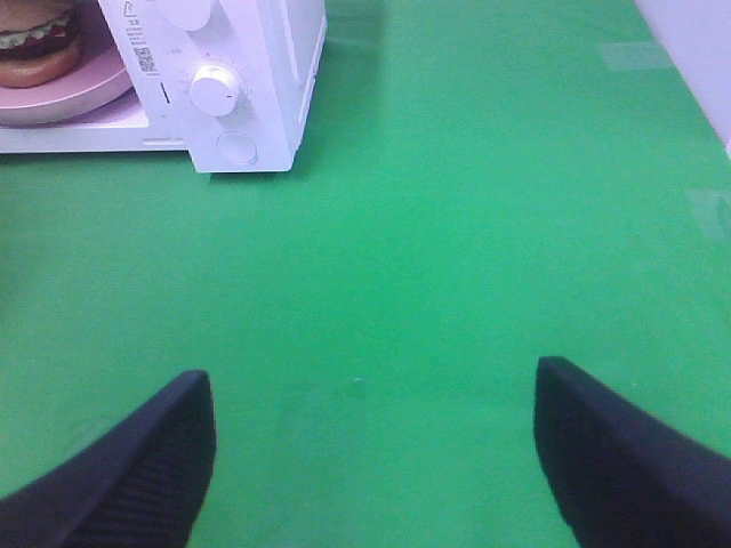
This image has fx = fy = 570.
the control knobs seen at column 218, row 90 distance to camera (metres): 0.450
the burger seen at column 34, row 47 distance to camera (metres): 0.541
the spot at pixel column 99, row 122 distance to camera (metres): 0.548
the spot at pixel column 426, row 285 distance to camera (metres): 0.449
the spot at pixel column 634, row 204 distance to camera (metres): 0.492
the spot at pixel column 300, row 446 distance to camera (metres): 0.369
